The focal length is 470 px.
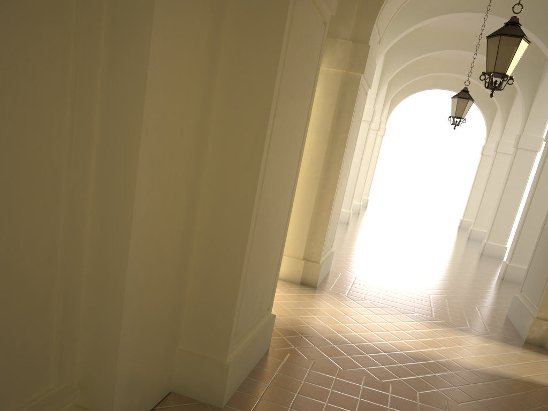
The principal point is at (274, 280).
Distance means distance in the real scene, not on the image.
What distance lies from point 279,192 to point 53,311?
225 cm

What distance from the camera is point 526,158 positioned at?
590 inches

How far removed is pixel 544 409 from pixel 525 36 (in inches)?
168

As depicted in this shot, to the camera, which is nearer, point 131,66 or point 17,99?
point 17,99

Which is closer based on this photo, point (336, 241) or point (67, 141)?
point (67, 141)

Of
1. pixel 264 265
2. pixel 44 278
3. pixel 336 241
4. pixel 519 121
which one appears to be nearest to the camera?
pixel 44 278

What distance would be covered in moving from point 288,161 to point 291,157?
8cm

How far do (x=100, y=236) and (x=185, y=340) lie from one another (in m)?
1.46

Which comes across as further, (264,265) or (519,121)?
(519,121)

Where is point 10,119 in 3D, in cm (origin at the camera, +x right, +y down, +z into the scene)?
(-127, -78, 227)

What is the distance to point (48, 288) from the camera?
9.30ft

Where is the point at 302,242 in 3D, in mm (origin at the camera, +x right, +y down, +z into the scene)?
(500, -657, 8192)

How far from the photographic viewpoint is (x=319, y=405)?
4.51m

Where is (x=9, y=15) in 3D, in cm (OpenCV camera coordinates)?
(-119, -120, 212)

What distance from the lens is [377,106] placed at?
19.4 meters

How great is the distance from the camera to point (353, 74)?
746cm

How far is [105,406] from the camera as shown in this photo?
3.29 meters

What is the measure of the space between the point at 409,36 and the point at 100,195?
15.3 metres

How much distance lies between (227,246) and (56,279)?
4.52 ft

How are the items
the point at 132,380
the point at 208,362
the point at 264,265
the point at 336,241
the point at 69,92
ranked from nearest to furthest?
the point at 69,92 < the point at 132,380 < the point at 208,362 < the point at 264,265 < the point at 336,241

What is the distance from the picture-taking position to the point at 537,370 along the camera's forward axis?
648 cm

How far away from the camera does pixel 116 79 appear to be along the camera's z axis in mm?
2720

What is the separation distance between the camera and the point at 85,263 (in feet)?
10.0
